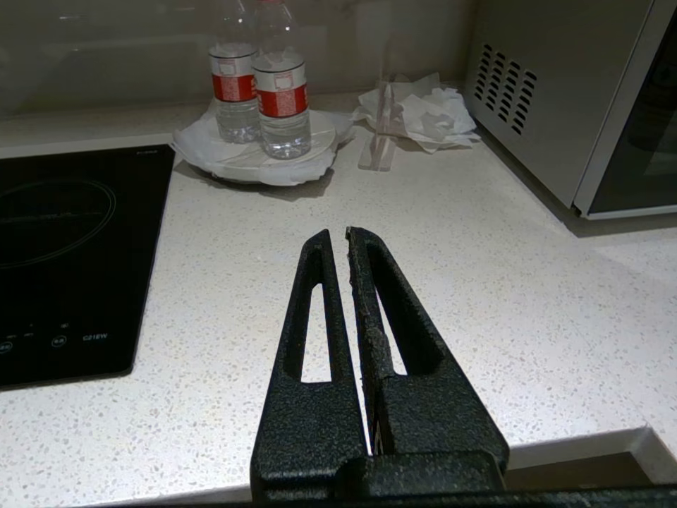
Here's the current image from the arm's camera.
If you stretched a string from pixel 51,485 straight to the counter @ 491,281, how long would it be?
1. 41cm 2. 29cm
1. 41cm
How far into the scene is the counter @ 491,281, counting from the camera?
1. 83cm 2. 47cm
2. 47cm
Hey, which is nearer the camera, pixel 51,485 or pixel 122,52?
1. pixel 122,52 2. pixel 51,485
2. pixel 51,485
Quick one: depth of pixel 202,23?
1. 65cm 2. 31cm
1. 65cm
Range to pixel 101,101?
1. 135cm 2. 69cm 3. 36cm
2. 69cm
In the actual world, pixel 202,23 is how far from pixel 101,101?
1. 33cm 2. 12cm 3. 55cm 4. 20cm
4. 20cm
